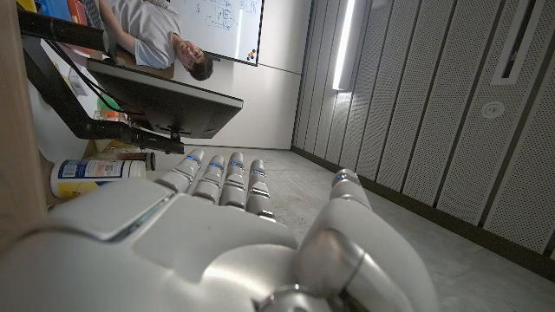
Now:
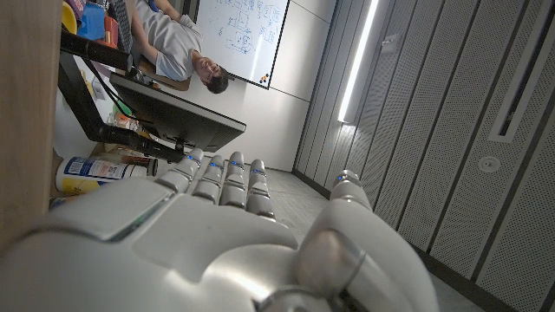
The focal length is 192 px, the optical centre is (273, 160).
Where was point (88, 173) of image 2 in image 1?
[84, 175]
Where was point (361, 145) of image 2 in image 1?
[359, 110]
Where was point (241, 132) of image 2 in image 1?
[238, 109]
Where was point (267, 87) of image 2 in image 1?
[255, 63]
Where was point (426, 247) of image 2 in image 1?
[432, 202]
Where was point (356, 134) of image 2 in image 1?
[353, 100]
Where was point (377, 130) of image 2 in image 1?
[374, 93]
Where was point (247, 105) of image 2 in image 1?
[237, 85]
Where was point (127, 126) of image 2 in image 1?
[116, 121]
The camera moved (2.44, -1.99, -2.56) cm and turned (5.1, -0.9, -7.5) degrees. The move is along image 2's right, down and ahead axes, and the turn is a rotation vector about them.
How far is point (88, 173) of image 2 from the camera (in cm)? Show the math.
Match in image 1: (84, 175)
Lens distortion: small
With the camera's turn undone = (84, 175) rotated by (-5.1, 0.9, 7.5) degrees = (87, 167)
Disparity in y = 167 - 173 = -6 px, too small to triangulate
Estimated depth ≈ 59.3 cm
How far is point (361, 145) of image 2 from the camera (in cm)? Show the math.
Match in image 1: (359, 110)
Lens distortion: small
With the camera's turn undone = (359, 110) rotated by (-5.1, 0.9, 7.5) degrees = (366, 139)
Disparity in y = 139 - 145 = -6 px, too small to triangulate
Estimated depth ≈ 164.8 cm
